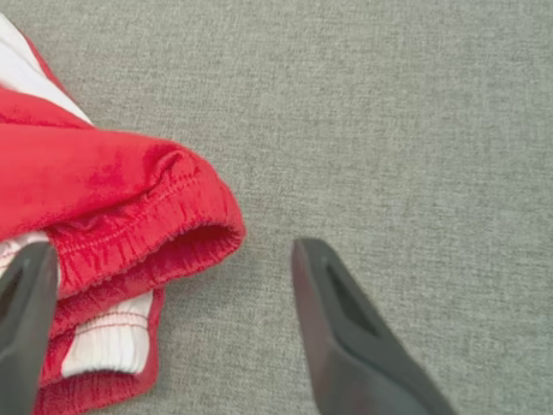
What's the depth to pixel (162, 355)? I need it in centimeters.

18.8 centimeters.

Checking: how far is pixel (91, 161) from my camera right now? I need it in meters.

0.171 meters.

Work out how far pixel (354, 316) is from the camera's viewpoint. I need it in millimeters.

93 millimeters.

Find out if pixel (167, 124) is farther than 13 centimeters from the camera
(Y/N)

Y.

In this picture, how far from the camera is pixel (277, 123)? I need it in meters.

0.226 meters.

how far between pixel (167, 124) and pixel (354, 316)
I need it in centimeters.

15.4 centimeters.

